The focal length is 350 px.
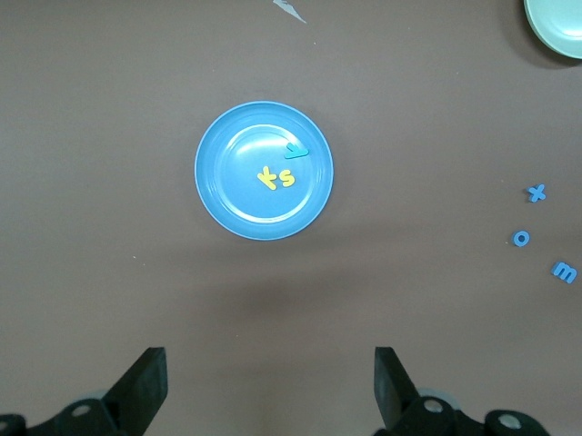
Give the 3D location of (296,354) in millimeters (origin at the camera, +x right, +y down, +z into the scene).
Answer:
(3, 216, 571)

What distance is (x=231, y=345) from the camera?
0.56 meters

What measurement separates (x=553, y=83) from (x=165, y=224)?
621mm

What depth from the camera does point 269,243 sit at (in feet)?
1.78

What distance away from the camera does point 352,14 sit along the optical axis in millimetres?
498

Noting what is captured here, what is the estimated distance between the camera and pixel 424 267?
559 mm

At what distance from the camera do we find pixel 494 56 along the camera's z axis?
0.51 m

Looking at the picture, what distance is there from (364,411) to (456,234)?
1.093 feet

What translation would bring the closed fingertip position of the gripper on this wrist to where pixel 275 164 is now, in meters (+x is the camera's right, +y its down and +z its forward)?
(-0.016, -0.146, 0.355)

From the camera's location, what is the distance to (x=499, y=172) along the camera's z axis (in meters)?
0.54

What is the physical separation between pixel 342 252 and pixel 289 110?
0.23m

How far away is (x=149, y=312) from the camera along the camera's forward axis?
55.2 cm

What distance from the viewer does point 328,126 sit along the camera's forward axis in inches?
20.50

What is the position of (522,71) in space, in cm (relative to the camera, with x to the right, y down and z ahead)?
(34.0, -22.4, 51.9)

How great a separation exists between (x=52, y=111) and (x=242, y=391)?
516 millimetres

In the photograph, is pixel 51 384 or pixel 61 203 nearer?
pixel 61 203

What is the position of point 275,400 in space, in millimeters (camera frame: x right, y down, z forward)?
(-31, 296, 582)

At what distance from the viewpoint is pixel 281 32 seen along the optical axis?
1.633 ft

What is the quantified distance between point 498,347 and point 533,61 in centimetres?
45.3

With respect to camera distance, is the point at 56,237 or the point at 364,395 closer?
the point at 56,237

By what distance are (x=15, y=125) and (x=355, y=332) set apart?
1.955 feet

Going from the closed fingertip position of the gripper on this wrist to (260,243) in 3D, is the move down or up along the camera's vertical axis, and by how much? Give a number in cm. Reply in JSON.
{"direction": "up", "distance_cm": 2.9}

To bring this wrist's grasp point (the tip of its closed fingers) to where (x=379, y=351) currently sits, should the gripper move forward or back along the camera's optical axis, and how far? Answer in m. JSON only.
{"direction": "back", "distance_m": 0.019}

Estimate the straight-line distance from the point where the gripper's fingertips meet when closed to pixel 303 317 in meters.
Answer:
0.41

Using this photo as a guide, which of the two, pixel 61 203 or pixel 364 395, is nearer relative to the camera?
pixel 61 203
